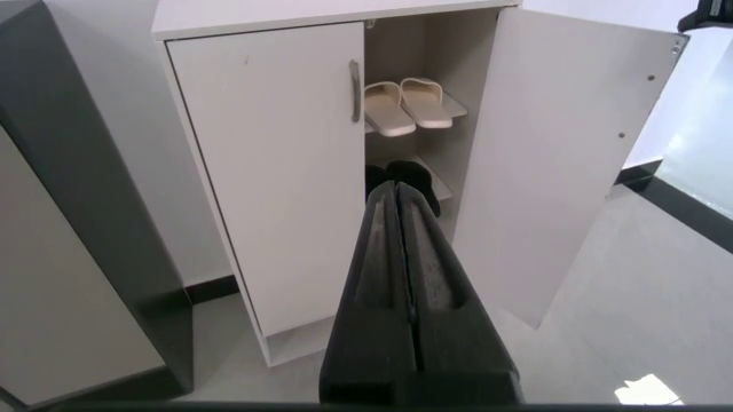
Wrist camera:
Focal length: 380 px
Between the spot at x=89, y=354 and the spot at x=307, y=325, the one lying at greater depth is the spot at x=307, y=325.
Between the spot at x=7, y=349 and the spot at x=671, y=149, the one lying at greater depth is the spot at x=671, y=149.
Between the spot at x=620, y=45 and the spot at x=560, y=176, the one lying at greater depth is the spot at x=560, y=176.
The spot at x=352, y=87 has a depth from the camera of 46.8 cm.
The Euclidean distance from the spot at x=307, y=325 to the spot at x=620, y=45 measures 74.6 cm.
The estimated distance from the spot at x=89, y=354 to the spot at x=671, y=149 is 163.6 cm.
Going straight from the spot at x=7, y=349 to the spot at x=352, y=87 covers 60.2 cm.
